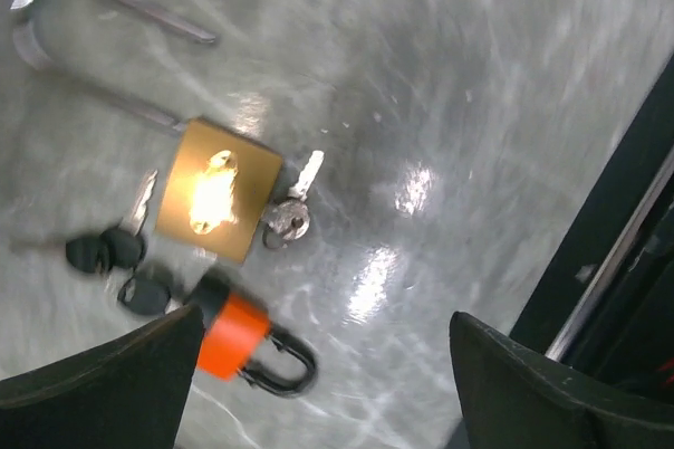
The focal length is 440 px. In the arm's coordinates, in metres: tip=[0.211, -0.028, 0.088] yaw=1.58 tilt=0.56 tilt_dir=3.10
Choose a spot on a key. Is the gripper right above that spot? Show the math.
Key: pixel (125, 240)
Where the gripper would land: (328, 251)
Gap right in the image ~ -0.102 m
Gap up in the image ~ 0.007 m
Image right, in the arm's axes = (cos(yaw), sin(yaw)) = (cos(1.58), sin(1.58)) = (-0.009, 1.000)
Image up, in the arm's axes = (-sin(yaw), cos(yaw)) = (-1.000, -0.009)
Move = gap right * image right + gap up * image up = -0.102 * (-0.009, 1.000) + 0.007 * (-1.000, -0.009) = (-0.006, -0.102) m
New position = tip + move = (0.211, -0.028) + (-0.006, -0.102) = (0.205, -0.130) m
Length of the move = sqrt((-0.006)**2 + (-0.102)**2) = 0.102 m
Lined up (within 0.02 m)? 0.102 >= 0.02, so no
